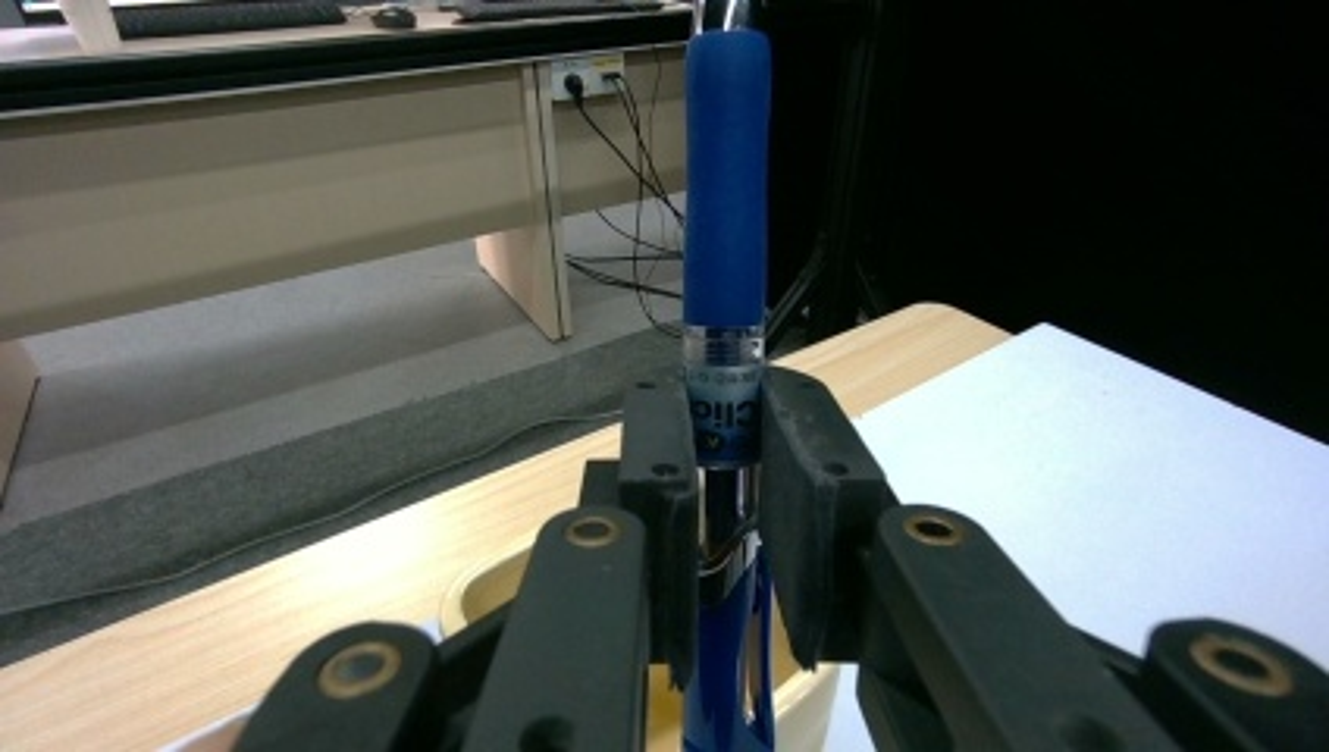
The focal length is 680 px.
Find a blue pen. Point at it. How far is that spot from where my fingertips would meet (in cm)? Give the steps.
Where the fingertips would meet: pixel (722, 421), depth ≈ 11.4 cm
Blue pen: pixel (725, 703), depth ≈ 9.6 cm
Forward = object depth - fingertip depth = 9.6 - 11.4 = -1.8 cm
Right of the fingertips ≈ -0.1 cm
Down from the fingertips ≈ 3.9 cm
Total distance = sqrt(forward^2 + right^2 + down^2) = sqrt((-1.8)^2 + (-0.1)^2 + 3.9^2) = 4.3 cm
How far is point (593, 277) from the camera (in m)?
2.18
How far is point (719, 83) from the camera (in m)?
0.08
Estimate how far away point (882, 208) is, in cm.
135.9
